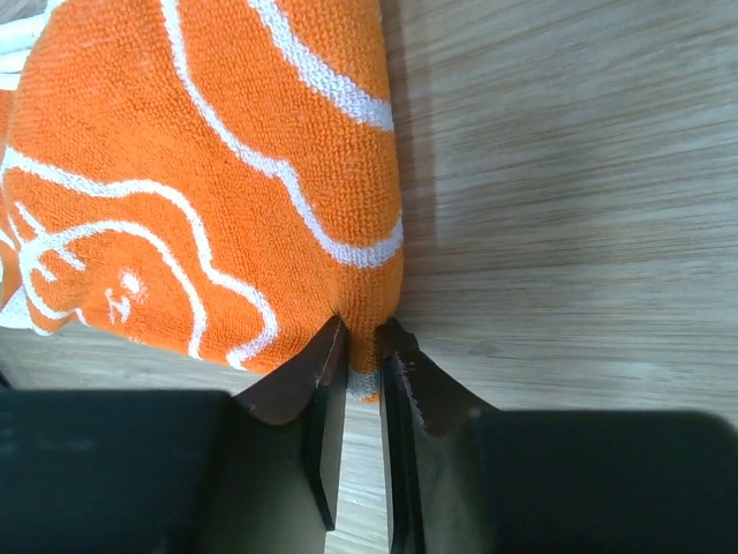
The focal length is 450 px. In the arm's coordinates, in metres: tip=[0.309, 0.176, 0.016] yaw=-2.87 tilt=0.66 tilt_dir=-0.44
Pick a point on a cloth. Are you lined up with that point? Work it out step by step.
Cloth: at (201, 204)
Spot straight below the gripper: (371, 322)
Offset right in the picture ≈ -0.053 m
Offset up in the picture ≈ 0.038 m
Picture right, in the arm's axes = (cos(yaw), sin(yaw)) = (cos(-2.87), sin(-2.87)) = (-0.963, -0.268)
Picture up, in the arm's axes = (-sin(yaw), cos(yaw)) = (0.268, -0.963)
Move = offset right * picture right + offset up * picture up = -0.053 * (-0.963, -0.268) + 0.038 * (0.268, -0.963) = (0.061, -0.022) m
Goal = tip + move = (0.309, 0.176) + (0.061, -0.022) = (0.370, 0.154) m
Length of the move = sqrt(0.061^2 + (-0.022)^2) = 0.065 m
Lined up (within 0.02 m)? 0.065 >= 0.02, so no
